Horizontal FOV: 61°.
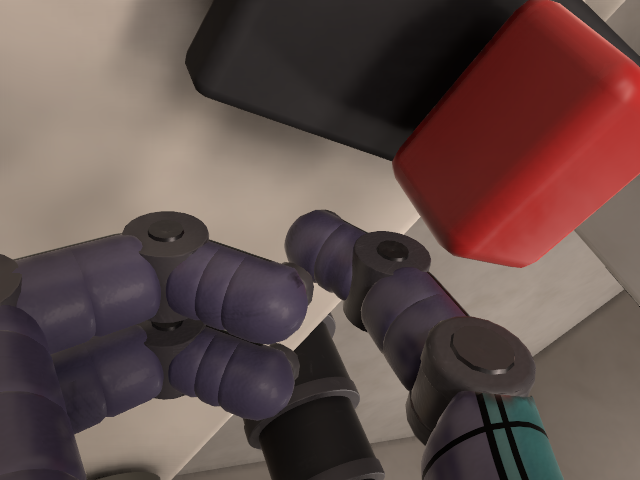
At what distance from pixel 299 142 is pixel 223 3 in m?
0.06

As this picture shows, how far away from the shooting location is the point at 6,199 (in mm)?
122

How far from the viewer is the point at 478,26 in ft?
0.34

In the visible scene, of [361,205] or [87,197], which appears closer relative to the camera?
[87,197]

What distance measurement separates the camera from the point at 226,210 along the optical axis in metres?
0.15

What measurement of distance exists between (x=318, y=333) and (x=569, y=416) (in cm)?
309.8

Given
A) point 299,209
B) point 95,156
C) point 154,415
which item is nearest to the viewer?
point 95,156

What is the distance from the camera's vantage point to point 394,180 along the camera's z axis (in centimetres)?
17.0

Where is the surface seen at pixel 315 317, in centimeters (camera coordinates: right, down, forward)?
(-0.2, 3.1, 21.9)

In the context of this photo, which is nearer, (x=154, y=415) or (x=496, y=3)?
(x=496, y=3)

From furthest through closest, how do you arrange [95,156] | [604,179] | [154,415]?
[154,415]
[95,156]
[604,179]

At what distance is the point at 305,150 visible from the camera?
5.73 inches

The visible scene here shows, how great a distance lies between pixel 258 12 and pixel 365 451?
53.2 cm

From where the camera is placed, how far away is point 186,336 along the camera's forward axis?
0.07 m

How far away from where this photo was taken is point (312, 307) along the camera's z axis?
211mm

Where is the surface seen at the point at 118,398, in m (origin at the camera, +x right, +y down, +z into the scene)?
(-0.026, 0.021, 0.070)

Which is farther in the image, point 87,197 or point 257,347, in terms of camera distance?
point 87,197

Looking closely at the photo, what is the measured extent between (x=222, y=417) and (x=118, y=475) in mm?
53

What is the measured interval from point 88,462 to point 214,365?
0.681ft

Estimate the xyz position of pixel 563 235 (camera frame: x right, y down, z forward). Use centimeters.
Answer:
(4.7, -0.1, 10.5)

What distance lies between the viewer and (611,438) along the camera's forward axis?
3.00m

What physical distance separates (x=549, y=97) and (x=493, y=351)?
0.04 meters

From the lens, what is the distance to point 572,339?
3.23 meters
